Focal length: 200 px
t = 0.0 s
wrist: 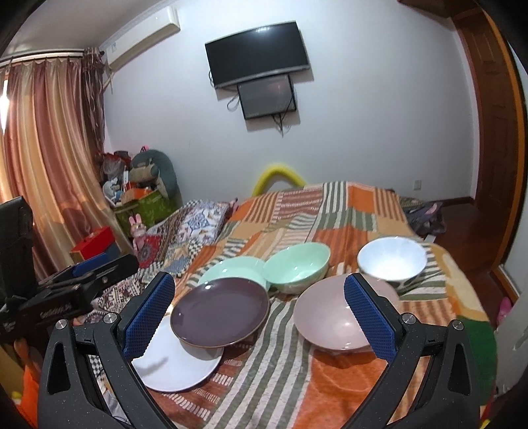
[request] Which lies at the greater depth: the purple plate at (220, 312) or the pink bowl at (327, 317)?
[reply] the purple plate
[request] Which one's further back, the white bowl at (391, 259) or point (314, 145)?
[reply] point (314, 145)
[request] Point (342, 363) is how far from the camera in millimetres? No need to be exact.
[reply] approximately 206 mm
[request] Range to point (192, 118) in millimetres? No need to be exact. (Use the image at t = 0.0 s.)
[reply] approximately 1485 mm
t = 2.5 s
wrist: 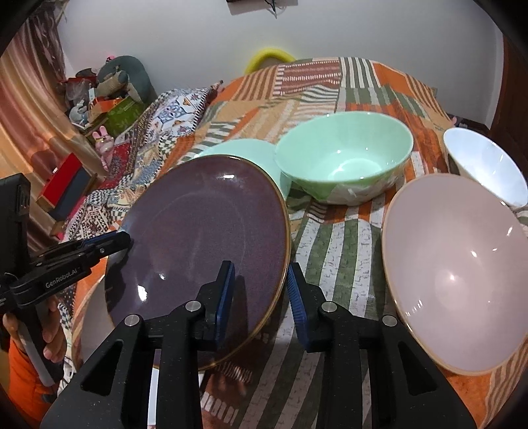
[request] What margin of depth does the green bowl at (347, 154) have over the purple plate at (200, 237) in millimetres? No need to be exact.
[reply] approximately 55 mm
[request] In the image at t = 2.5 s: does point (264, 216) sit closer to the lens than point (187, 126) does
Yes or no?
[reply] yes
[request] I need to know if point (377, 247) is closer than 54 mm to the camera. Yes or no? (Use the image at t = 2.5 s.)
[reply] no
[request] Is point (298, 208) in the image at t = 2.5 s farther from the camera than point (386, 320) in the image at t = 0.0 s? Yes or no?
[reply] yes
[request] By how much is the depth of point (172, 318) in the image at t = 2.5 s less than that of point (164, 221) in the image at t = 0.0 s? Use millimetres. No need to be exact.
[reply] 964 mm
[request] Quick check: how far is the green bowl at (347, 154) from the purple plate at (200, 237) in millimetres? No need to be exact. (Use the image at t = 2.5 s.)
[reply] approximately 186 mm
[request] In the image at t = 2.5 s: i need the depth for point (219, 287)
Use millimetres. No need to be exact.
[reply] approximately 90 mm
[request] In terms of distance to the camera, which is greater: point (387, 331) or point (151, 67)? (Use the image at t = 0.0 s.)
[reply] point (151, 67)
